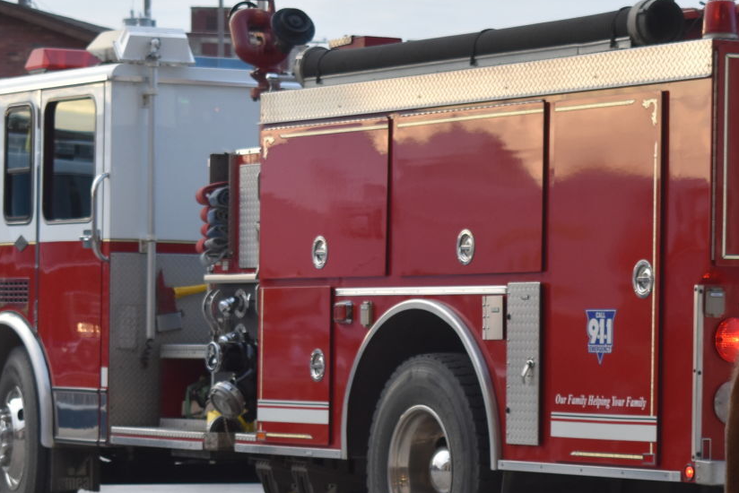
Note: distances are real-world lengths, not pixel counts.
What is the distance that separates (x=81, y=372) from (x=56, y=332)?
1.28 feet

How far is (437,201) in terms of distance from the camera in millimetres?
10514

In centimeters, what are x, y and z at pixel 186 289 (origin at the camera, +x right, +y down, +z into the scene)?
(-108, 25, 1307)

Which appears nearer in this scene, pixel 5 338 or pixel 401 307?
pixel 401 307

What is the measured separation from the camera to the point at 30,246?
13517mm

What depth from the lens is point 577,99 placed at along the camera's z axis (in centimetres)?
981

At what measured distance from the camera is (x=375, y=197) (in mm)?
10930

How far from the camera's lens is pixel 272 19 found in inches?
478

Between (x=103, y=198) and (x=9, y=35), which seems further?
(x=9, y=35)

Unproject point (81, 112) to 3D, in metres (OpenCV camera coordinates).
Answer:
(-1.72, -0.80, 13.27)

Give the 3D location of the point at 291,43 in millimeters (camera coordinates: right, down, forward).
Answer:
(-426, -1121, 12212)

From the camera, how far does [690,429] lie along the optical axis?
30.1 feet

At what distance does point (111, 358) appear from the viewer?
1271cm

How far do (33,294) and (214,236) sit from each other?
5.54 feet

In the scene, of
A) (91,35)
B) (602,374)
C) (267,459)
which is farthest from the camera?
(91,35)

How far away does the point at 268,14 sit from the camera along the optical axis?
40.0ft

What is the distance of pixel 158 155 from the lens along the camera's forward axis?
13103 mm

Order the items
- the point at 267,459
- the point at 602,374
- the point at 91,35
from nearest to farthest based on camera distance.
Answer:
1. the point at 602,374
2. the point at 267,459
3. the point at 91,35

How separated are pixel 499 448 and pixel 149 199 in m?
3.67

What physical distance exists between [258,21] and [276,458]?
2.42 m

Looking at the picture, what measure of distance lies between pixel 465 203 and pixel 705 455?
6.19 feet

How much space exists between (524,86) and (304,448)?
2.43 meters

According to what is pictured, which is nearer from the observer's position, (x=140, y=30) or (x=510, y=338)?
(x=510, y=338)
